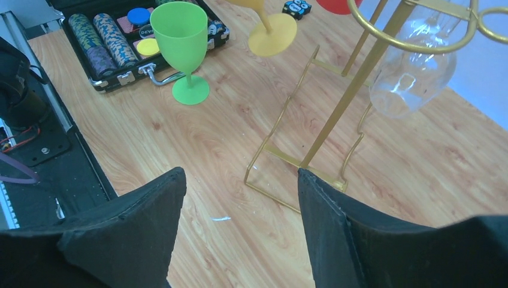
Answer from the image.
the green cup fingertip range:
35.2cm
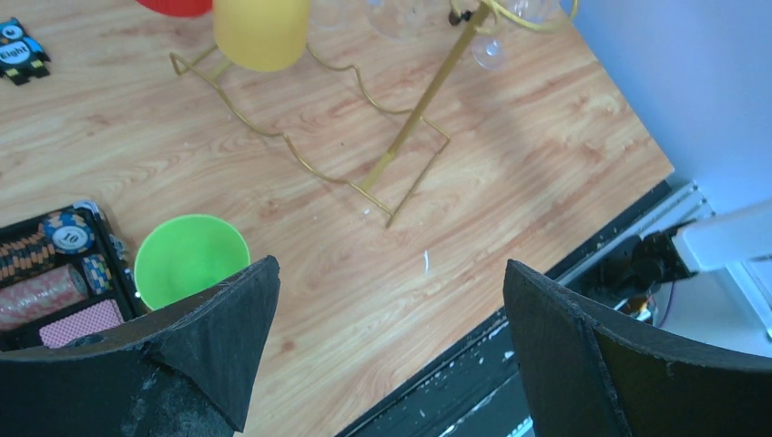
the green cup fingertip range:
26.4cm
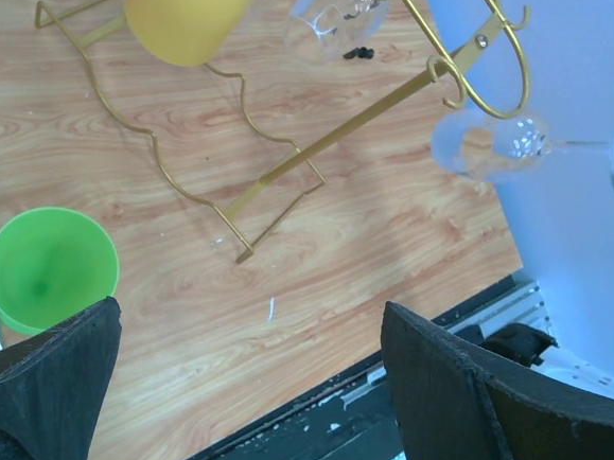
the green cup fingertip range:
25.3cm
